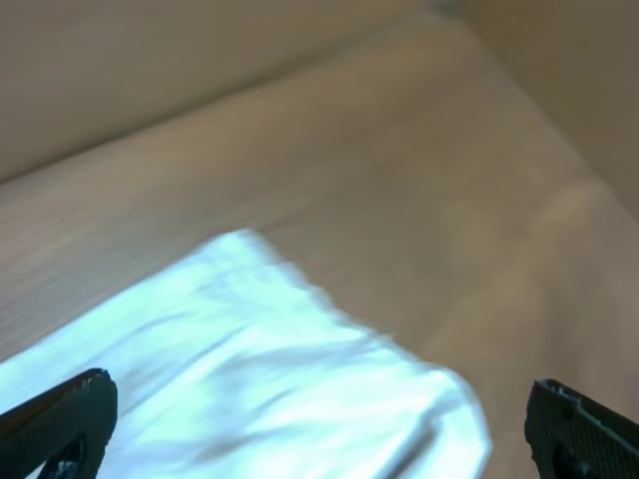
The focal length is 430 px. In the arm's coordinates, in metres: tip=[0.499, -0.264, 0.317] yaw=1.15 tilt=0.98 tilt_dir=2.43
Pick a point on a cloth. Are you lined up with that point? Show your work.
Cloth: at (270, 391)
Going straight down, the gripper lands at: (171, 436)
Gap right in the image ~ 0.084 m
Gap up in the image ~ 0.041 m
Image right, in the arm's axes = (cos(yaw), sin(yaw)) = (cos(1.15), sin(1.15)) = (0.408, 0.913)
Image up, in the arm's axes = (-sin(yaw), cos(yaw)) = (-0.913, 0.408)
Move = gap right * image right + gap up * image up = 0.084 * (0.408, 0.913) + 0.041 * (-0.913, 0.408) = (-0.003, 0.093) m
New position = tip + move = (0.499, -0.264) + (-0.003, 0.093) = (0.496, -0.171) m
Distance to move = sqrt((-0.003)**2 + 0.093**2) = 0.093 m
Lined up (within 0.02 m)? 0.093 >= 0.02, so no
